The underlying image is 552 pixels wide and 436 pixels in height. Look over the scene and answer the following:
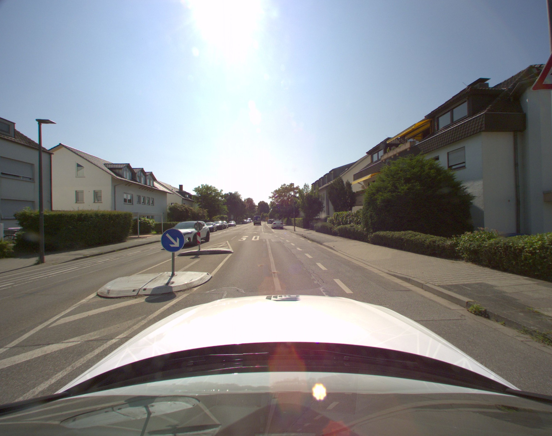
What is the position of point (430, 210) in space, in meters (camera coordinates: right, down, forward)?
(6.99, -0.30, 9.59)

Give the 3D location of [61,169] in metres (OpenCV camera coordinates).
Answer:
(-25.54, -5.39, 24.13)

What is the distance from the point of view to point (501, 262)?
17.2 feet

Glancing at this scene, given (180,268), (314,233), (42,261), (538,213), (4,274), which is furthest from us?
(314,233)

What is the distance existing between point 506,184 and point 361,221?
7.27m

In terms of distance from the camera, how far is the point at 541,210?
32.2ft

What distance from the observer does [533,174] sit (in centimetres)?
998

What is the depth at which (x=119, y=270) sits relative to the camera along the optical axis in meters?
7.28

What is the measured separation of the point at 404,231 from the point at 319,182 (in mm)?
34882

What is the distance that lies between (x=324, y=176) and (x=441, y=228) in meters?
31.1

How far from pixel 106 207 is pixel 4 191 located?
10.2m

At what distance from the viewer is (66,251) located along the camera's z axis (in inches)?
482

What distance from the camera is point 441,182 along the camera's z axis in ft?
31.8

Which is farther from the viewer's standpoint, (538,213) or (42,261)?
(538,213)

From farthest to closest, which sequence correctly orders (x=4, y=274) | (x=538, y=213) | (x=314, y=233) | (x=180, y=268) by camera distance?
(x=314, y=233) > (x=538, y=213) > (x=4, y=274) > (x=180, y=268)

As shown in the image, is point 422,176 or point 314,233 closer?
point 422,176

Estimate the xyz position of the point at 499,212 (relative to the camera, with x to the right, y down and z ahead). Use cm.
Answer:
(1132, -20, 1065)

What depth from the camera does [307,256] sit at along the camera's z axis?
8.76 meters

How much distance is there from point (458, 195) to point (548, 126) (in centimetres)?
807

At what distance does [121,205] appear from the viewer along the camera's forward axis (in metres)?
26.5

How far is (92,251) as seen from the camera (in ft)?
42.0

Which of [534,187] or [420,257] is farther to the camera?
[534,187]

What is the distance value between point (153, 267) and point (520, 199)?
17.7m
